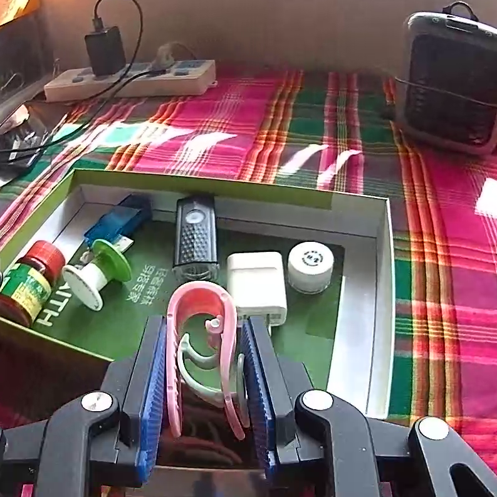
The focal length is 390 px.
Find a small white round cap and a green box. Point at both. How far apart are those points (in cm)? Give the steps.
Small white round cap: at (311, 268), depth ≈ 21.6 cm
Green box: at (361, 312), depth ≈ 20.9 cm
Difference across the image ≈ 4.0 cm
Depth difference = 21.6 - 20.9 = 0.7 cm
Straight-line distance = √(difference across the image² + depth difference²) = √(4.0² + 0.7²) = 4.1 cm
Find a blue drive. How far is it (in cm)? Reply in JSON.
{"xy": [120, 218], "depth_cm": 27.5}
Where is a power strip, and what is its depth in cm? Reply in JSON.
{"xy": [137, 86], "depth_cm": 48.8}
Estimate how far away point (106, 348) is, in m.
0.21
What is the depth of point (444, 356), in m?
0.18
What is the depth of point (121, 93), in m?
0.50
